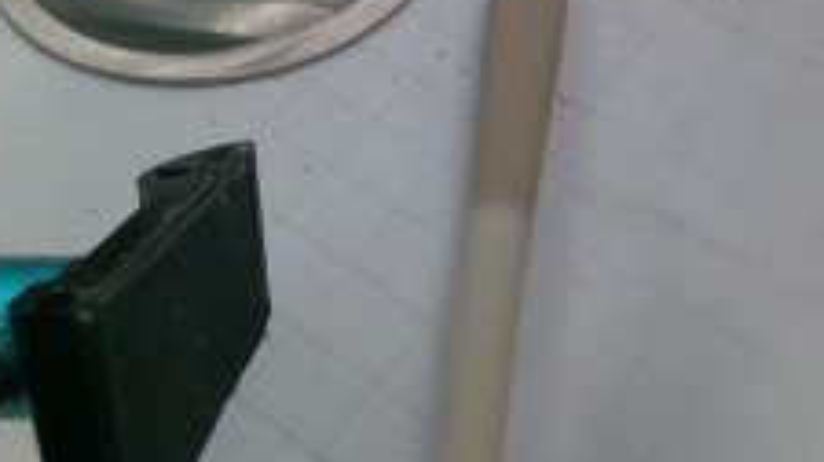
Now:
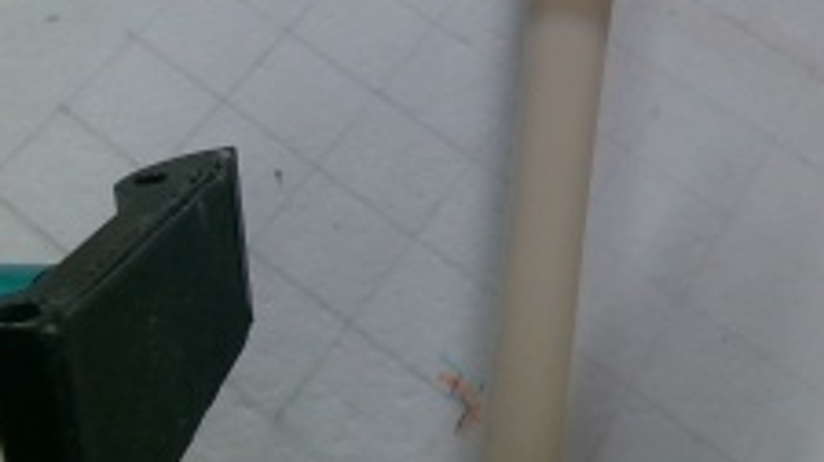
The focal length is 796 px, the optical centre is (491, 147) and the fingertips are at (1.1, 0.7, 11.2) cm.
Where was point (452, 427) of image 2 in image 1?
out of view
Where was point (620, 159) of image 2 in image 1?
[547, 318]
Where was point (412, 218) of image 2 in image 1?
[374, 368]
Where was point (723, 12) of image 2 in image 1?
[633, 197]
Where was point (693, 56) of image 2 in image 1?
[609, 233]
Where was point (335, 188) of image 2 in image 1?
[312, 345]
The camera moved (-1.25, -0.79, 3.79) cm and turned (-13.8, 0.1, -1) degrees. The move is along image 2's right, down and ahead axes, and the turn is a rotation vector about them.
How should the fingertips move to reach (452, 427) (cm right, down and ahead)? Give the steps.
Same point in image 1: out of view, so can't triangulate
Depth ≈ 13.5 cm
Right of the camera = (x - centre x) · depth / focal length = (452 - 491) · 13.5 / 796 = -0.7 cm
Down from the camera = (y - centre y) · depth / focal length = (427 - 147) · 13.5 / 796 = 4.7 cm
From the fingertips = (right, down, depth) - fingertips = (-0.7, 4.7, 13.5) - (1.1, 0.7, 11.2) = (-1.8, 4.0, 2.3) cm
Between the fingers? no
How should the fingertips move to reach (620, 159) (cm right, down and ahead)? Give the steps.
Same point in image 1: (547, 318)
Lens distortion: small
With the camera's turn undone = (547, 318) rotated by (13.8, -0.1, 1) degrees = (543, 125)
Parallax in x = 543 - 620 = -77 px
Pixels from centre = 543 - 491 = 52 px
Depth = (focal length · move right - pixels from centre · move ahead) / parallax = (796 · (-1.25) - 52 · 3.79) / (-77) = (-995 - 197.08) / (-77) = -1192.08 / (-77) = 15.5 cm
Right of the camera = (x - centre x) · depth / focal length = (620 - 491) · 15.5 / 796 = 2.5 cm
Down from the camera = (y - centre y) · depth / focal length = (159 - 147) · 15.5 / 796 = 0.2 cm
From the fingertips = (right, down, depth) - fingertips = (2.5, 0.2, 15.5) - (1.1, 0.7, 11.2) = (1.4, -0.5, 4.3) cm
Between the fingers? no
